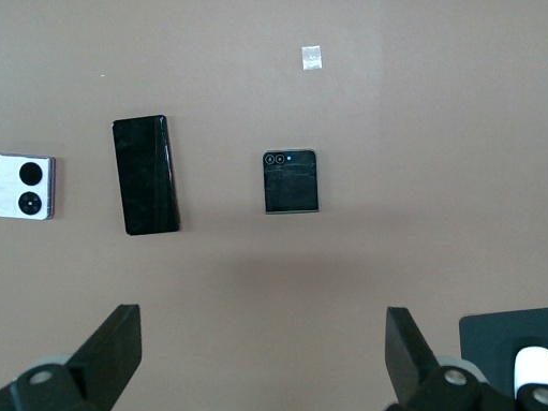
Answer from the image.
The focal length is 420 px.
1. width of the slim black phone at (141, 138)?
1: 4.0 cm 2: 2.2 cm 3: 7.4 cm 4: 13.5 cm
3
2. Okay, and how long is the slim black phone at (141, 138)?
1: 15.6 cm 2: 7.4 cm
1
